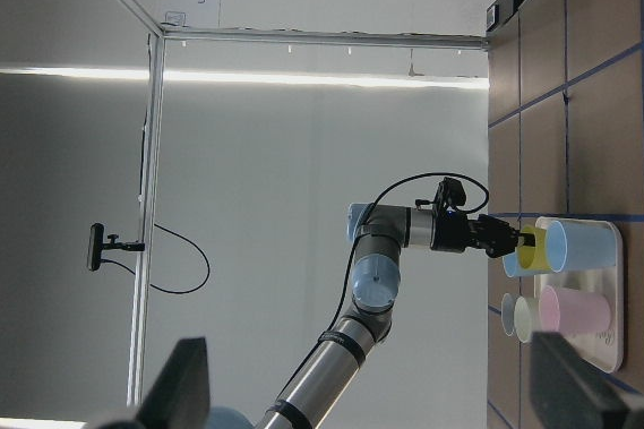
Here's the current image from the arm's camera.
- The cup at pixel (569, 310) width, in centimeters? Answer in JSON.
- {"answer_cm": 6.5}
